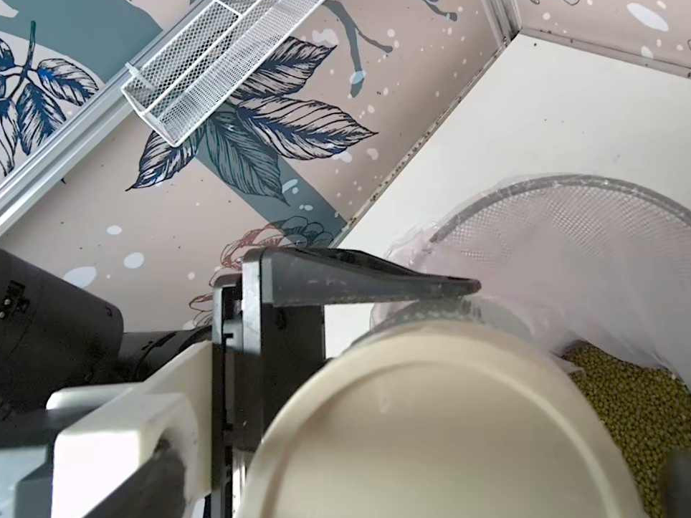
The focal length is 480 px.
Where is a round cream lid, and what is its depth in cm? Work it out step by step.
Pixel: (441, 499)
Endpoints: (246, 478), (631, 478)
Size in the image = 631 - 246 = 385 px
Actual size ≈ 7.3 cm
Depth = focal length × actual size / size in the image = 480 × 7.3 / 385 = 9.1 cm
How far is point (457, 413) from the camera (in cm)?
9.5
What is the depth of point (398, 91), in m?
0.843
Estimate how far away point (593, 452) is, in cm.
8.9
